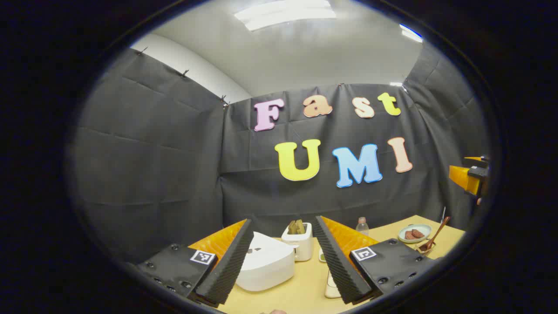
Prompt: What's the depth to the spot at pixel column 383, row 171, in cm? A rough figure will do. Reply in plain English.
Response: About 79 centimeters from the camera.

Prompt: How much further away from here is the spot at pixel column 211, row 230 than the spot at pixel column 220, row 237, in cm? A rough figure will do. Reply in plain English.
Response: Around 82 centimeters deeper.

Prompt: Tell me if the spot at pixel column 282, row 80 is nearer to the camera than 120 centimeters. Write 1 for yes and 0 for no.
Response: 0

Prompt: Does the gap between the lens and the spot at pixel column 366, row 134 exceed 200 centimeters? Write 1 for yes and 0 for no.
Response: 0

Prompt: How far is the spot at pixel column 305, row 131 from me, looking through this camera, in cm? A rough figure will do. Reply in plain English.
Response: Approximately 108 centimeters.

